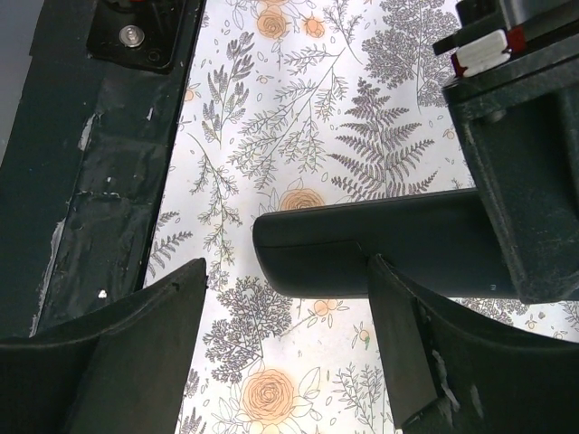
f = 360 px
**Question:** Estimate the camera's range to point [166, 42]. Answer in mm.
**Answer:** 302 millimetres

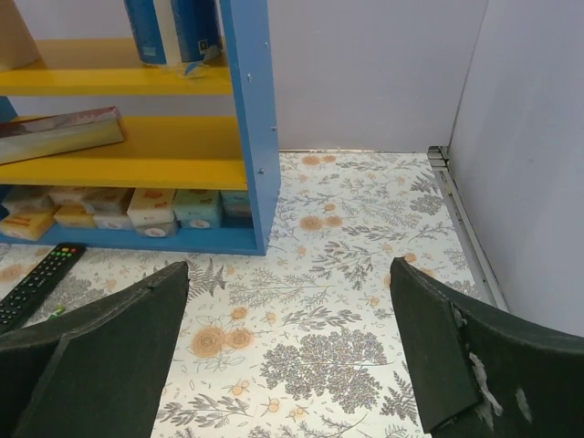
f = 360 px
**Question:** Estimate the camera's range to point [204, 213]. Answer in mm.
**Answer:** 575 millimetres

